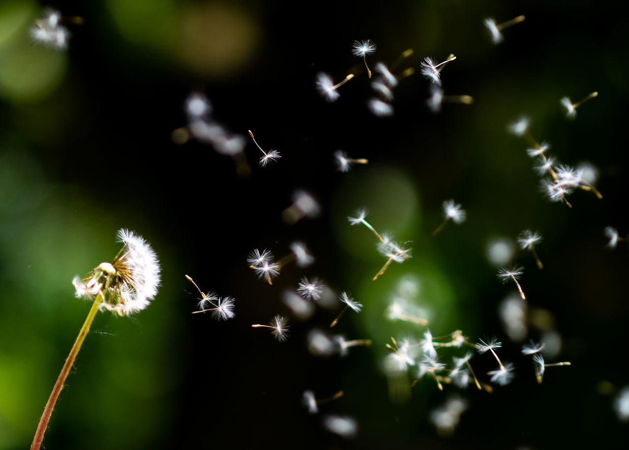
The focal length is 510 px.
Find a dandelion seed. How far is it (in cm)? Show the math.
Location: (444, 98)
Opposite edges: (426, 100), (473, 99)
Size in pixels = √((473 - 426)² + (100 - 99)²) = 47 px
Actual size ≈ 1.6 cm
Depth = focal length · actual size / size in pixels = 510 · 1.6 / 47 = 17.4 cm
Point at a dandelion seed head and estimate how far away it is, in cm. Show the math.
Location: (124, 277)
Opposite edges: (89, 299), (154, 251)
Size in pixels = √((154 - 89)² + (299 - 251)²) = 81 px
Actual size ≈ 2.3 cm
Depth = focal length · actual size / size in pixels = 510 · 2.3 / 81 = 14.5 cm
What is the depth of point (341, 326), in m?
0.18
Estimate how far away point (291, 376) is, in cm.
18.2
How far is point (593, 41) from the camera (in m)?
0.18
